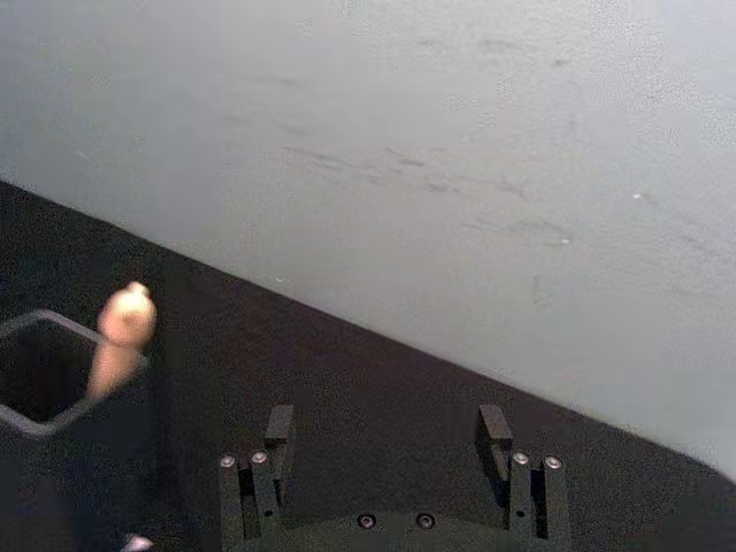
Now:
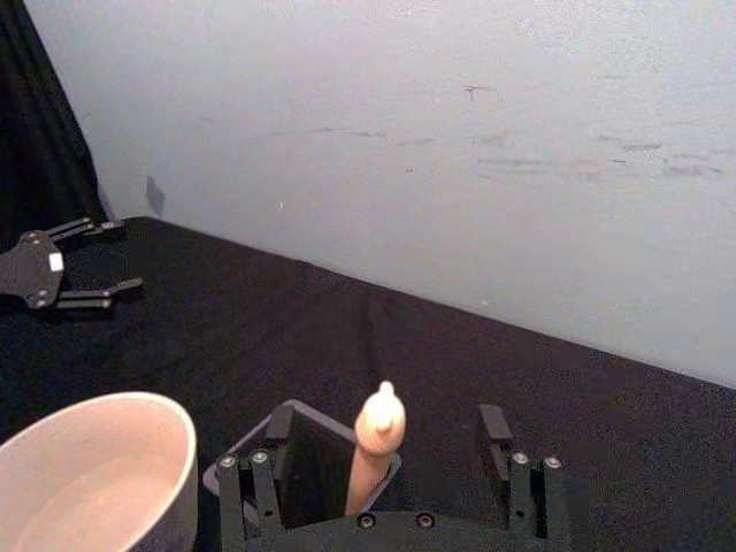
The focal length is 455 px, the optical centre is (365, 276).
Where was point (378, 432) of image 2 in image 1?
[121, 320]
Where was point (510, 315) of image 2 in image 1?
[299, 294]
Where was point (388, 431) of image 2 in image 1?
[130, 319]
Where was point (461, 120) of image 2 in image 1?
[277, 108]
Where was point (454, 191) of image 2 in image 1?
[264, 172]
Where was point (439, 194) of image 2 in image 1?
[250, 173]
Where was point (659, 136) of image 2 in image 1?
[424, 157]
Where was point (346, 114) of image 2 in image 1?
[170, 76]
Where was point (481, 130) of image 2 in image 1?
[293, 121]
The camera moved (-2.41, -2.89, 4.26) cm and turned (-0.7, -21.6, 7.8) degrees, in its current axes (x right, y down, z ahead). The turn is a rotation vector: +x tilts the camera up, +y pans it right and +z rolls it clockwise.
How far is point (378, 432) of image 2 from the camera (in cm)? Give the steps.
In image 1: (121, 320)
Lens distortion: small
Without the rotation = (121, 320) rotated by (0.7, 21.6, -7.8) degrees = (319, 328)
Disparity in y = 328 - 432 = -104 px
Pixels from centre = 328 - 276 = 52 px
Depth = (focal length * move down - pixels from centre * move ahead) / disparity = (455 * (-2.89) - 52 * 4.26) / (-104) = (-1314.95 - 221.52) / (-104) = -1536.47 / (-104) = 14.8 cm
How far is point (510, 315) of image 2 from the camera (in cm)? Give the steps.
In image 1: (299, 294)
Lens distortion: small
Without the rotation = (299, 294) rotated by (0.7, 21.6, -7.8) degrees = (475, 286)
Disparity in x = 475 - 510 = -35 px
Pixels from centre = 475 - 365 = 110 px
Depth = (focal length * move right - pixels from centre * move ahead) / disparity = (455 * (-2.41) - 110 * 4.26) / (-35) = (-1096.55 - 468.6) / (-35) = -1565.15 / (-35) = 44.7 cm
